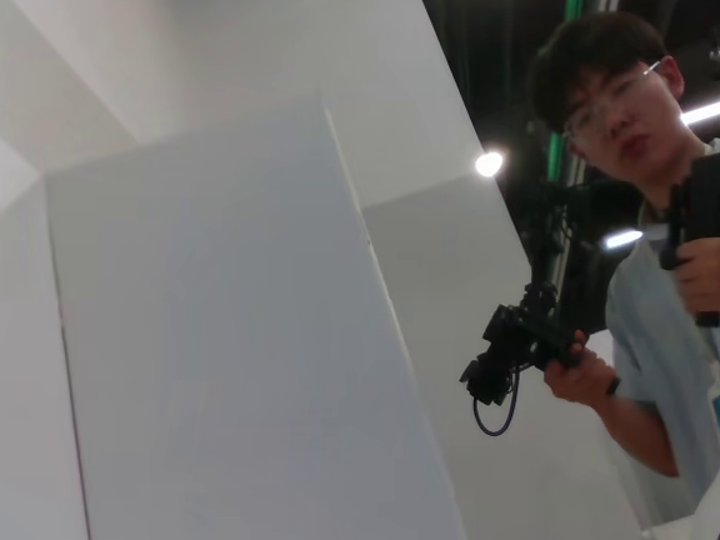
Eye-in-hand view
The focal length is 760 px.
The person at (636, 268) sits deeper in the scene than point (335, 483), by 39.8 centimeters.
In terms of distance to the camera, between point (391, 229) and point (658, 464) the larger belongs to point (391, 229).
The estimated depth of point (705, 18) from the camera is 426.5 centimeters.
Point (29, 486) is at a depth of 74.2 centimeters.
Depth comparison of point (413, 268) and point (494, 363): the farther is point (413, 268).
